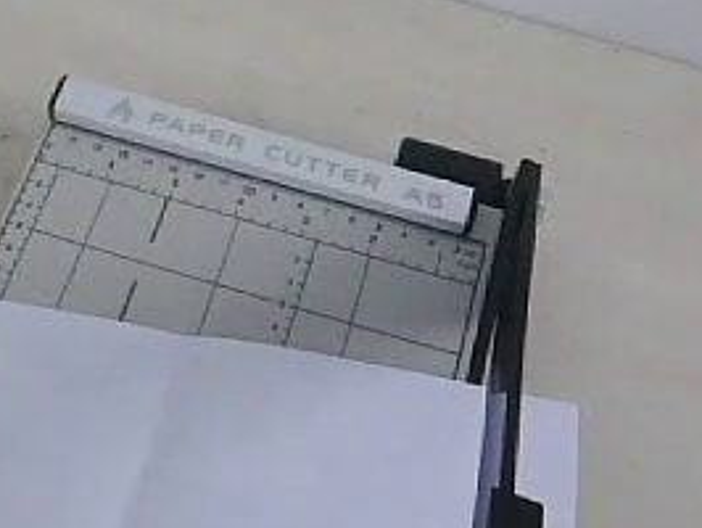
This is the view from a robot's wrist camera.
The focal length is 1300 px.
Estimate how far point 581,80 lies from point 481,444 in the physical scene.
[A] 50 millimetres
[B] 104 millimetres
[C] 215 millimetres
C
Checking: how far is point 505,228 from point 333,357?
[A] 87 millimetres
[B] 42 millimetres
A
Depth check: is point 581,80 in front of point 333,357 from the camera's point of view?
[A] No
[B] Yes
A
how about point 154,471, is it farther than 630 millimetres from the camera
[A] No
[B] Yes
A
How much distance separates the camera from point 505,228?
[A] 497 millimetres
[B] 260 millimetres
A
